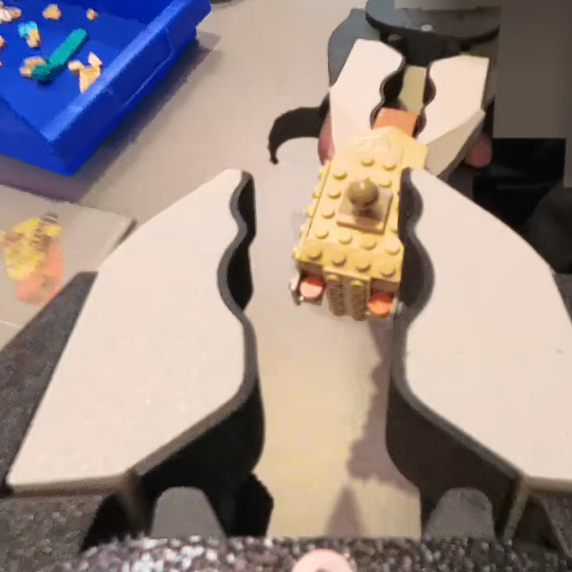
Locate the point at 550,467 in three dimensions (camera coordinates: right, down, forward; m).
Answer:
(0.032, 0.021, 0.064)

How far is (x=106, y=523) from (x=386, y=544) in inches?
1.24

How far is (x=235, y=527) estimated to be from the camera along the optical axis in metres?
0.285

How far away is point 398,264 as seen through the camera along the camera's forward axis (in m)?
0.168

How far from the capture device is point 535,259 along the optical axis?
92mm

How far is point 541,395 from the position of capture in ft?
0.234

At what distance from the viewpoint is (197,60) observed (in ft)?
1.549

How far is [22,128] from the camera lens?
36.2 centimetres

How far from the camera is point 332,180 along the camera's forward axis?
0.599ft

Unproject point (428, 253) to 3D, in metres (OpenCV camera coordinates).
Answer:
(0.026, -0.007, 0.095)

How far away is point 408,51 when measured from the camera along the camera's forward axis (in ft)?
0.867

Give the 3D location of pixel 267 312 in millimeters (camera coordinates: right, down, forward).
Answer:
(-9, 13, 343)

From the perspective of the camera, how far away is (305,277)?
0.183 metres
